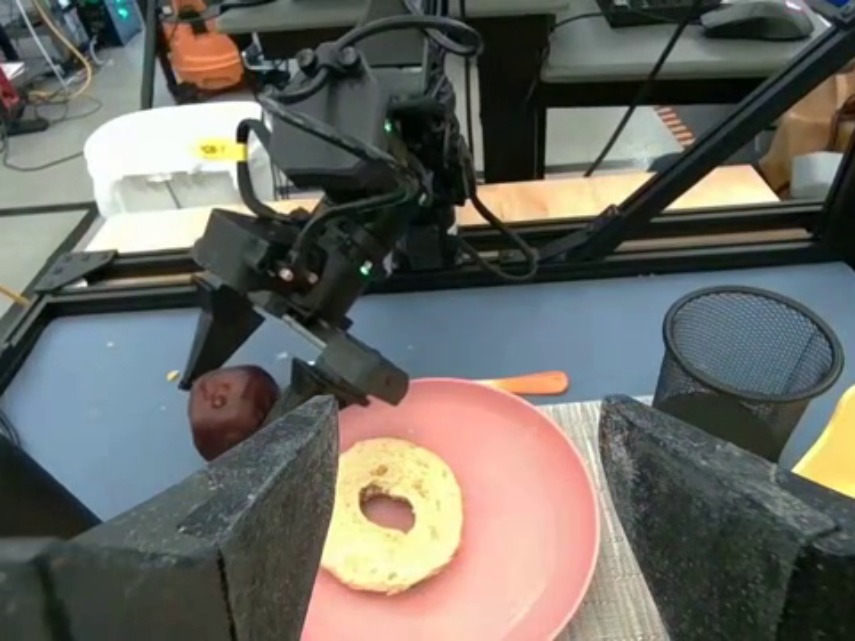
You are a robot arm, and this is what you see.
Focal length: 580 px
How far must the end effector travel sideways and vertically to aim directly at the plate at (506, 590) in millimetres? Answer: Right 34 mm, then down 194 mm.
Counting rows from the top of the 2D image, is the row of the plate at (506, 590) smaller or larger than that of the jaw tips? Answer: Larger.
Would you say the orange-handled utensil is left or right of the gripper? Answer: Right.
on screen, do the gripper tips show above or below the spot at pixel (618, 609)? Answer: Above.
